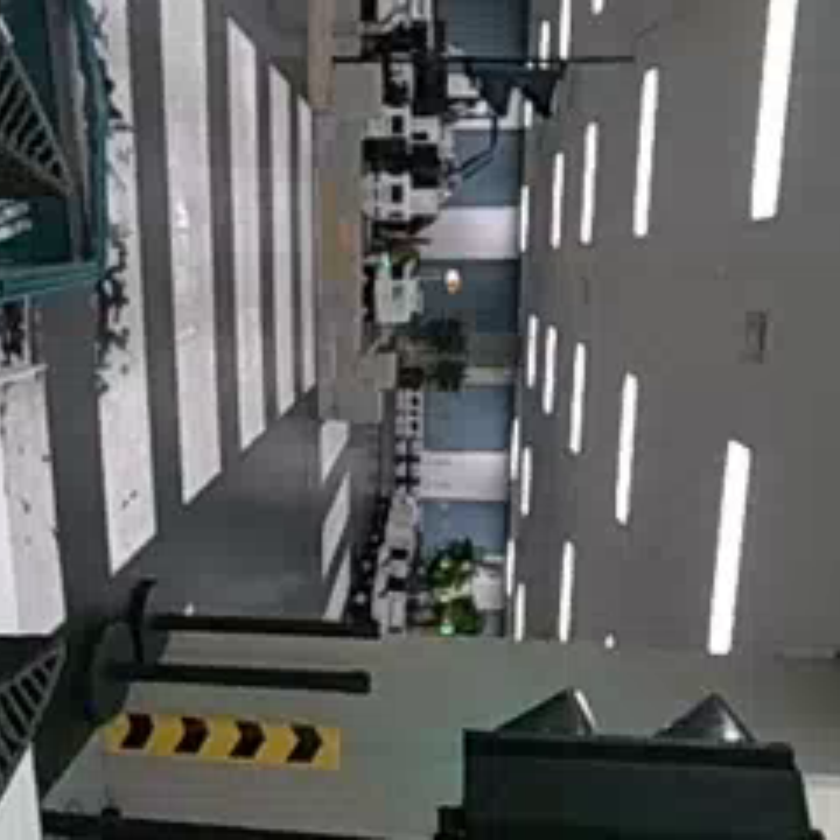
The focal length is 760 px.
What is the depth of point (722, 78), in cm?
440.4
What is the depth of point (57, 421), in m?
2.189
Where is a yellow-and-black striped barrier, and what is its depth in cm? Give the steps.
Location: (166, 736)
Opposite edges: (103, 730), (336, 750)
Apparent size = sqrt((336 - 103)**2 + (750 - 730)**2) = 234 px
Actual size ~ 77.9 cm
Distance from the camera = focal length * actual size / apparent size = 760 * 77.9 / 234 = 253.0 cm
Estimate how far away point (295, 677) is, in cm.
239.4
